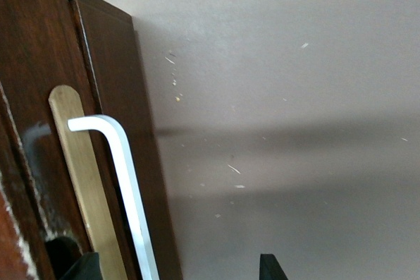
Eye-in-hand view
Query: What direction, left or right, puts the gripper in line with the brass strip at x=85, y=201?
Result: left
